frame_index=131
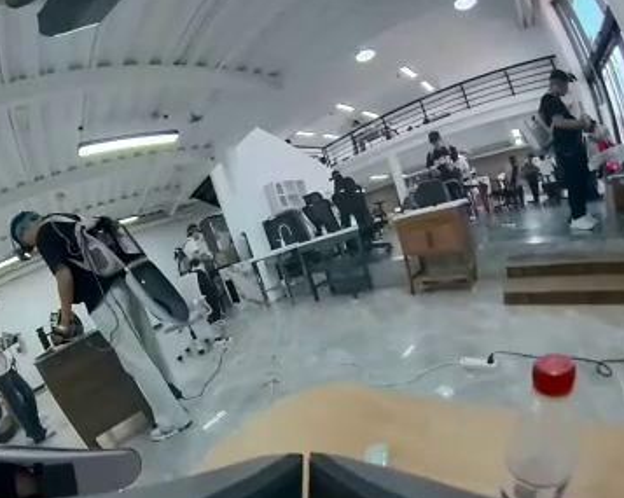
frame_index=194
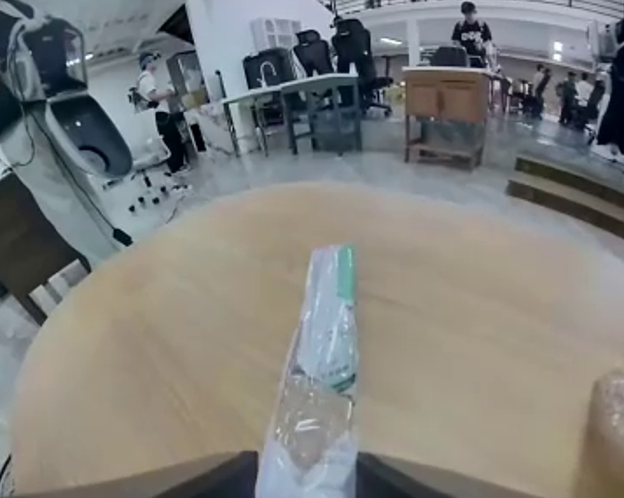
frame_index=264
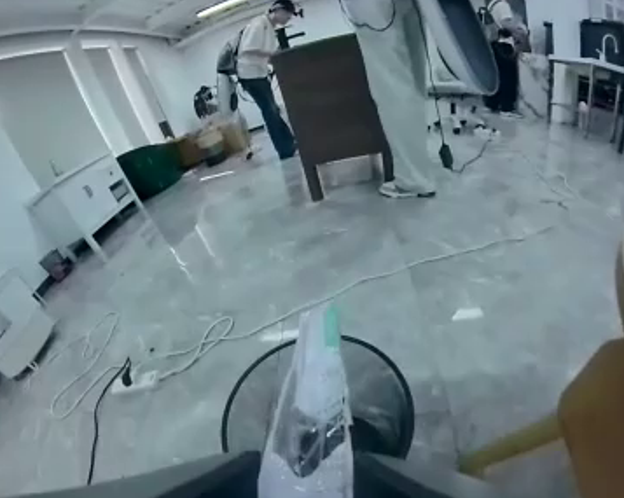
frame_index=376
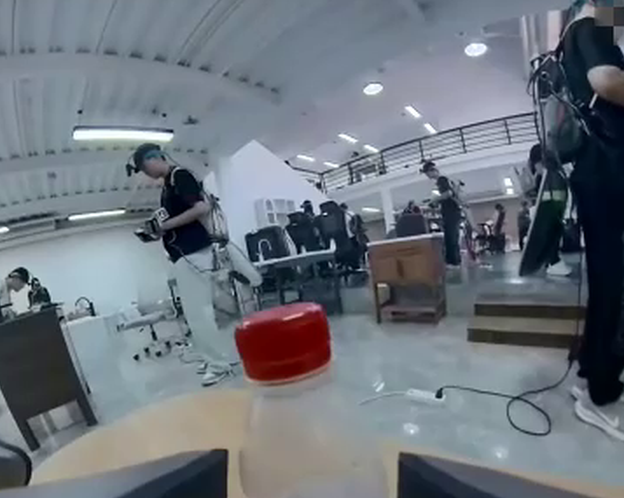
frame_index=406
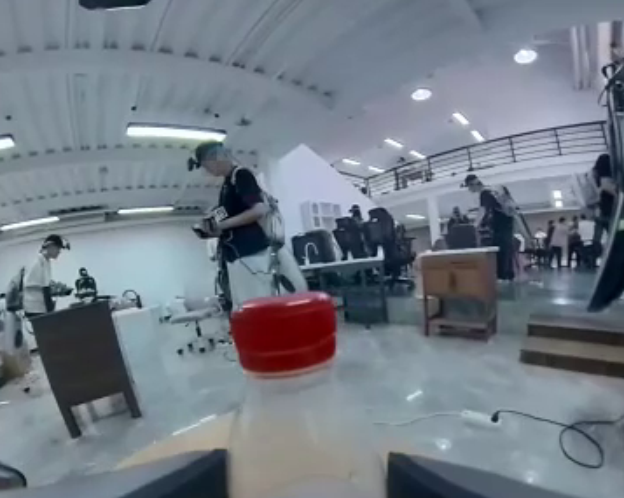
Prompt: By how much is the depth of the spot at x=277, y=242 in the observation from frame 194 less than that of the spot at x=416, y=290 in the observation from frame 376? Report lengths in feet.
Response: 7.2 ft

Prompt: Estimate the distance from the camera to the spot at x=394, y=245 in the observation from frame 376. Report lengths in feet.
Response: ~7.4 ft

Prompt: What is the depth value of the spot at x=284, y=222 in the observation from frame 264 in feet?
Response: ~4.4 ft

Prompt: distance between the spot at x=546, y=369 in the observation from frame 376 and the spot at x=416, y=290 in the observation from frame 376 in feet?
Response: ~4.8 ft

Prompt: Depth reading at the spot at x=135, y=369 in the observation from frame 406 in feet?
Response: ~7.0 ft

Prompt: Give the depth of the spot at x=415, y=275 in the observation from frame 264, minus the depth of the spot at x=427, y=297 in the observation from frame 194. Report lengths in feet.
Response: 2.0 ft

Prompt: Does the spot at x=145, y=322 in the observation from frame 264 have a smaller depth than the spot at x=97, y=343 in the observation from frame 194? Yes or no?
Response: No

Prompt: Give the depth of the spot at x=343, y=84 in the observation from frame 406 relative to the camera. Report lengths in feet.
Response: ~10.1 ft

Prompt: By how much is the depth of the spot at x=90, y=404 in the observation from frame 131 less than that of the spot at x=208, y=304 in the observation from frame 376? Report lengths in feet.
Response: 2.1 ft

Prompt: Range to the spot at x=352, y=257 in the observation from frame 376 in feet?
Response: ~12.2 ft

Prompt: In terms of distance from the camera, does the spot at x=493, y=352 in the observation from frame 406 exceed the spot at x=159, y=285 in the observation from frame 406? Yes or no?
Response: No

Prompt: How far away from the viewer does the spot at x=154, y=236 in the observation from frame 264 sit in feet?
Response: ~6.0 ft

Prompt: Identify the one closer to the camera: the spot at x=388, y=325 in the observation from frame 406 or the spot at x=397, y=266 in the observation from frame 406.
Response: The spot at x=388, y=325 in the observation from frame 406

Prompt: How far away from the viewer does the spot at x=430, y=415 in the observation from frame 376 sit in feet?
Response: ~3.0 ft

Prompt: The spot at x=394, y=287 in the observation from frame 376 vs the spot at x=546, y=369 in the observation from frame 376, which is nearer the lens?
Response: The spot at x=546, y=369 in the observation from frame 376

